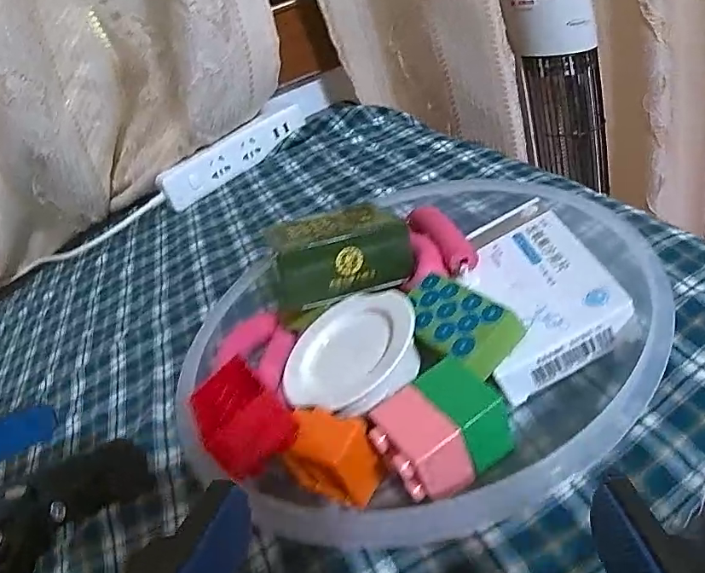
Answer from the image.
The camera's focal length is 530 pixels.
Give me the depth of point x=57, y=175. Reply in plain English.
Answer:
In camera coordinates, point x=57, y=175 has a depth of 53.4 cm.
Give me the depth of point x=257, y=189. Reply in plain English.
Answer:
In camera coordinates, point x=257, y=189 has a depth of 51.7 cm.
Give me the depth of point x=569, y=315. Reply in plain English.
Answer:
In camera coordinates, point x=569, y=315 has a depth of 19.7 cm.
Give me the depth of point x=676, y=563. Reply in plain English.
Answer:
In camera coordinates, point x=676, y=563 has a depth of 6.4 cm.
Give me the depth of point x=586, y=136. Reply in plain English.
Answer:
In camera coordinates, point x=586, y=136 has a depth of 66.0 cm.
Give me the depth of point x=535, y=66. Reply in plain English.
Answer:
In camera coordinates, point x=535, y=66 has a depth of 60.3 cm.
